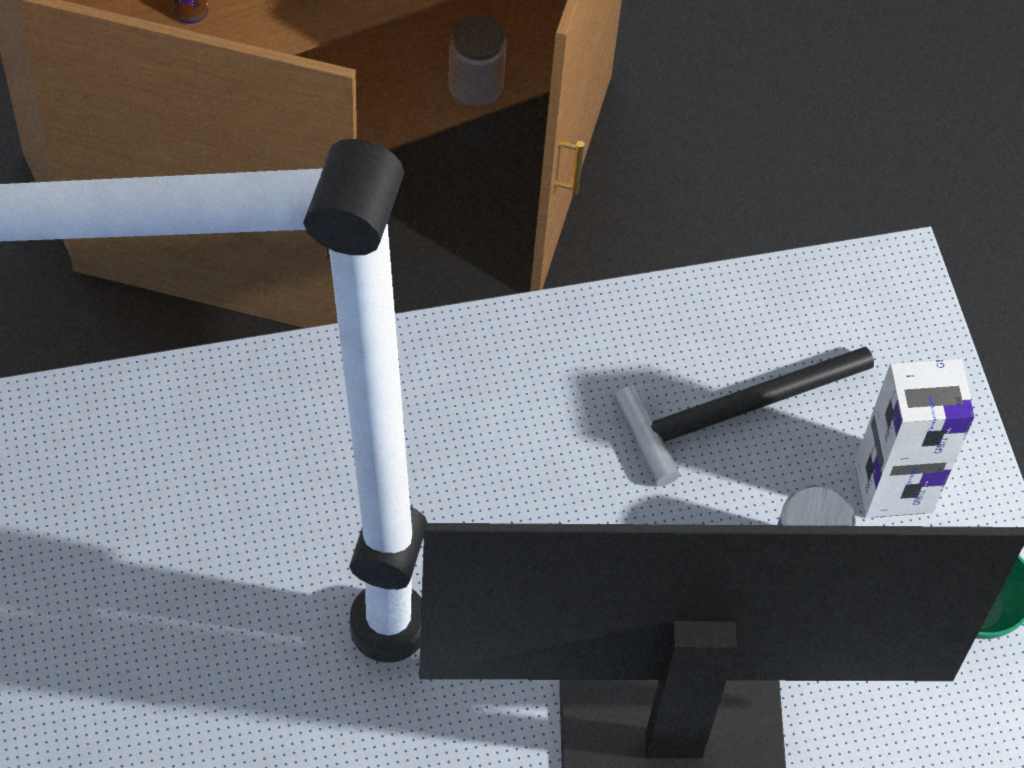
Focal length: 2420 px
From the camera, how far is the hammer at [725, 408]? Round it.
=> It's 2.5 meters away.
How far away from the viewer does pixel [894, 518] sit? Round it.
=> It's 2.5 meters away.
Camera distance of pixel [822, 489]? Round it.
=> Roughly 2.4 meters from the viewpoint.
Along the viewing direction, how far away is pixel [555, 447]? Round it.
=> 2.5 meters or so.
Out of pixel [164, 246] and pixel [649, 414], which is closer in?
=> Pixel [649, 414] sits closer.
More than 1.4 meters between the camera and the box at [913, 437]? (Y/N)
=> Y
